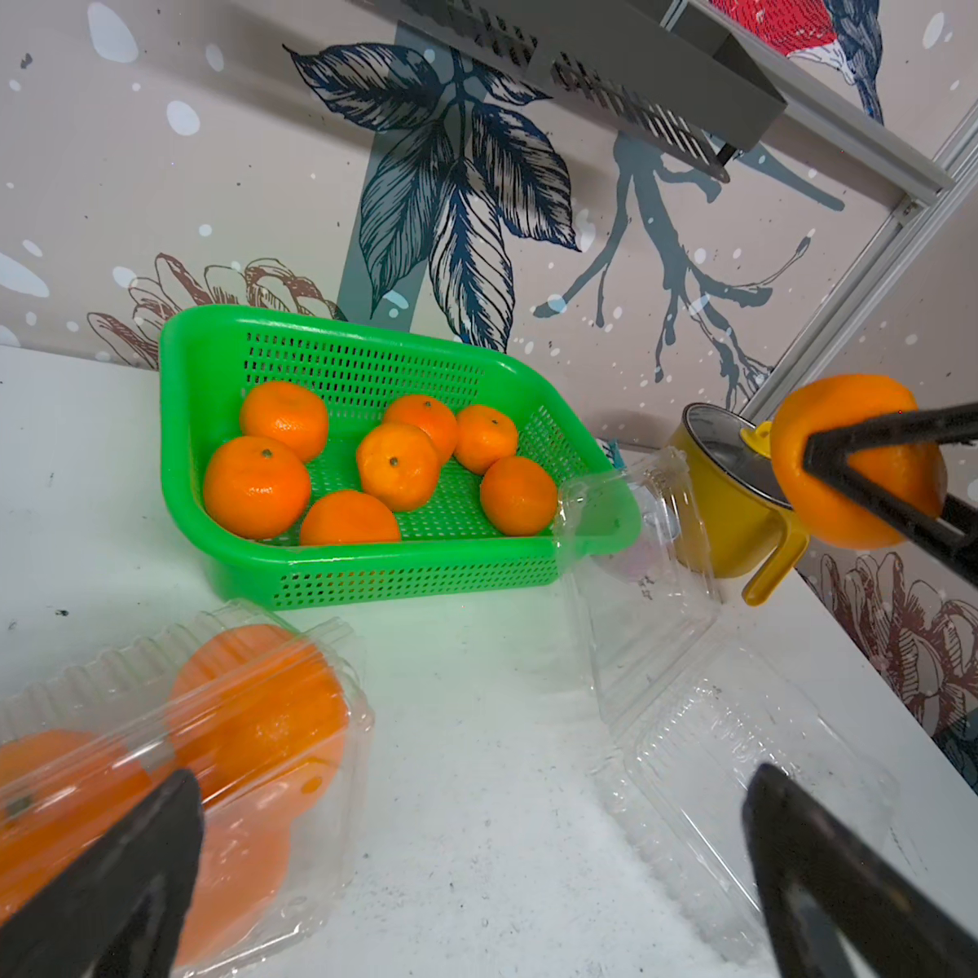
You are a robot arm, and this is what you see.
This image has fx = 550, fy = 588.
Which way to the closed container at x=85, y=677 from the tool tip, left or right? left
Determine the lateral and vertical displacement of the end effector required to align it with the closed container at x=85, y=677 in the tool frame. left: 21.9 cm / down: 14.9 cm
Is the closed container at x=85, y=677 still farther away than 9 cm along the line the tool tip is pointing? yes
